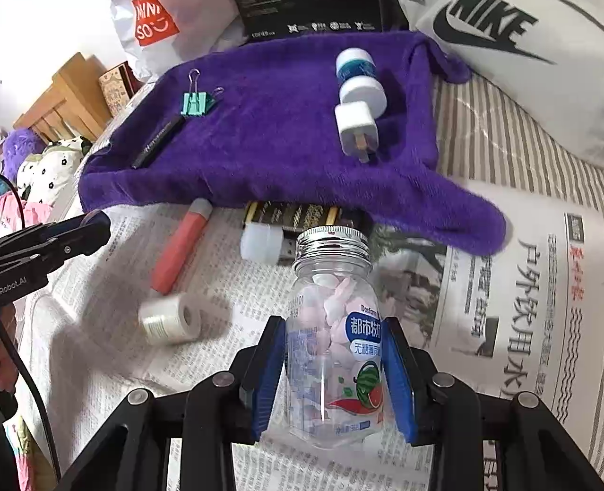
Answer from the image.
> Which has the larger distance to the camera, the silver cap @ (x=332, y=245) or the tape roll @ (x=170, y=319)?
the tape roll
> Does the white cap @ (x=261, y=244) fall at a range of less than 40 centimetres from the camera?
yep
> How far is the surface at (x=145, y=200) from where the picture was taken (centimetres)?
23.9 centimetres
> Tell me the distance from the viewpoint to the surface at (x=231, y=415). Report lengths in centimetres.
6.9 centimetres
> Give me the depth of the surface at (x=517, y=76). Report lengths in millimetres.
166 millimetres
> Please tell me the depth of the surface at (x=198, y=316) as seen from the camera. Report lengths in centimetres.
17.6 centimetres
